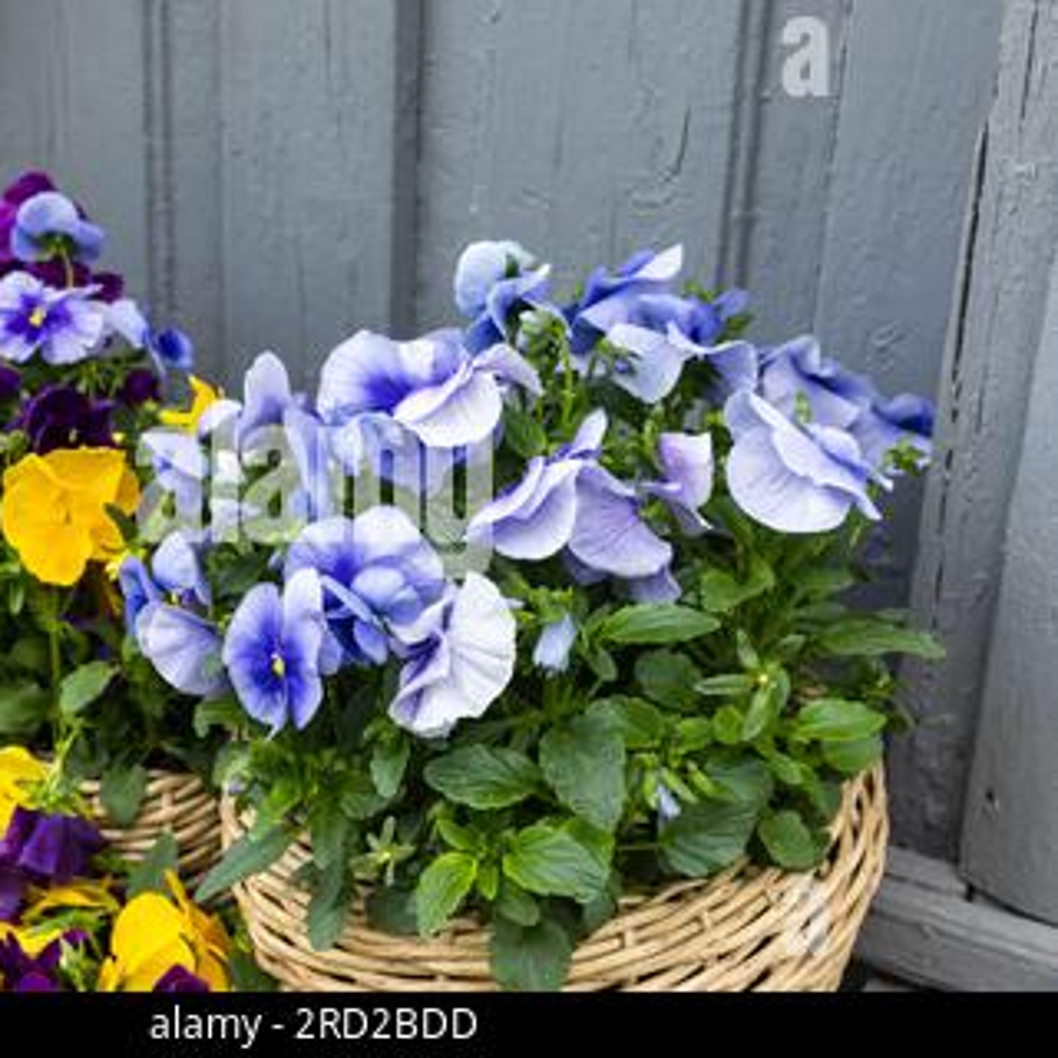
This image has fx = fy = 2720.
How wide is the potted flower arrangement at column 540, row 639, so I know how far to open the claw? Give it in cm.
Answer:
25.3
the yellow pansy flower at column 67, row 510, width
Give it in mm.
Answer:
58
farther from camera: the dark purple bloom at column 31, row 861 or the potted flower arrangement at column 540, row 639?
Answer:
dark purple bloom
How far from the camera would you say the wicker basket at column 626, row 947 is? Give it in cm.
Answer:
89.2
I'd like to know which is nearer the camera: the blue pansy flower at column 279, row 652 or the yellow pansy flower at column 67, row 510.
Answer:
blue pansy flower
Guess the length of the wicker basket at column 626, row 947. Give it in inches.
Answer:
8.1
